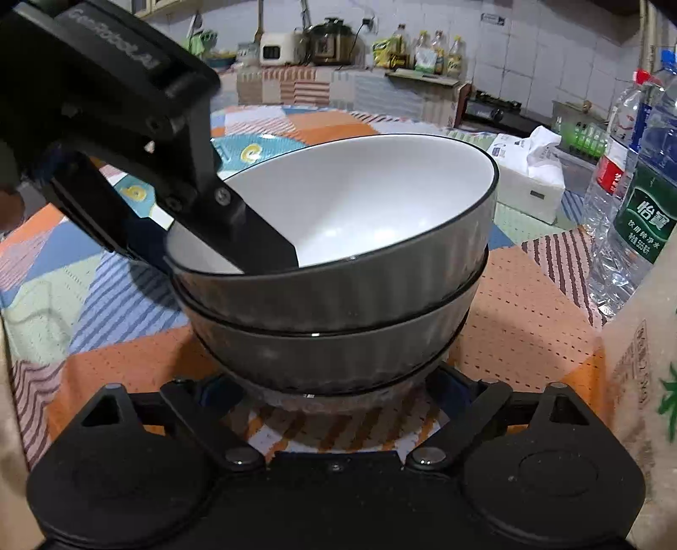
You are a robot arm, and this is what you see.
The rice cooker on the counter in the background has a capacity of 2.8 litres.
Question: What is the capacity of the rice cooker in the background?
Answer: The rice cooker has a capacity of 2.8 litres.

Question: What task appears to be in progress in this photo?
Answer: The gripper appears to be stacking or unstacking bowls on a table.

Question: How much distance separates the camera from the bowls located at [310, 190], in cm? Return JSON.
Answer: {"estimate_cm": 14}

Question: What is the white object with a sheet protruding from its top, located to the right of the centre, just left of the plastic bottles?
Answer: A pack of tissues

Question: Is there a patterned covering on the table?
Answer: Yes, there is.

